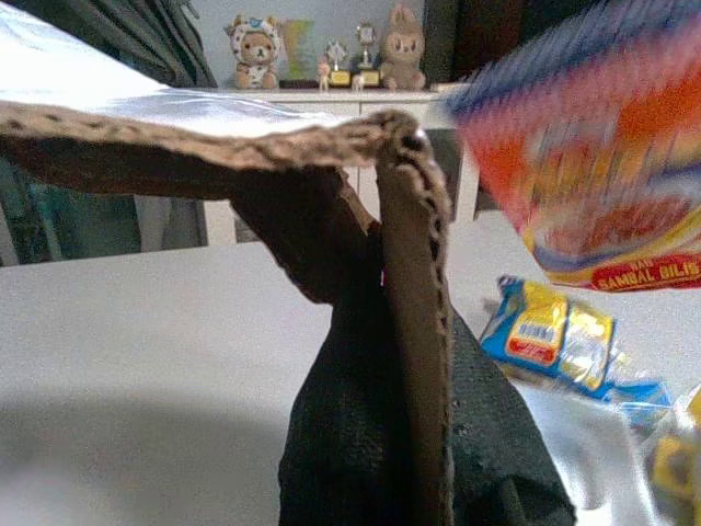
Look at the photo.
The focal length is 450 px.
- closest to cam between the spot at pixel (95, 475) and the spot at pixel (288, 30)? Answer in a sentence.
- Of the spot at pixel (95, 475) and the spot at pixel (288, 30), the one in front from the camera's view is the spot at pixel (95, 475).
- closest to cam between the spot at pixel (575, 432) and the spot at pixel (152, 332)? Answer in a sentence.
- Of the spot at pixel (575, 432) and the spot at pixel (152, 332), the one in front from the camera's view is the spot at pixel (575, 432).
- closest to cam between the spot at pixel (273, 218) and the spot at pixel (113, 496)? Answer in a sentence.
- Of the spot at pixel (273, 218) and the spot at pixel (113, 496), the one in front from the camera's view is the spot at pixel (273, 218).
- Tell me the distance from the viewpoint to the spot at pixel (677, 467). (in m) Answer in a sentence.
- Seen from the camera, the spot at pixel (677, 467) lies at a depth of 0.262 metres.
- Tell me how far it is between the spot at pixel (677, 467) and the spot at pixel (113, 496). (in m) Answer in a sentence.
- A straight line from the spot at pixel (677, 467) to the spot at pixel (113, 496) would be 0.334 metres long.
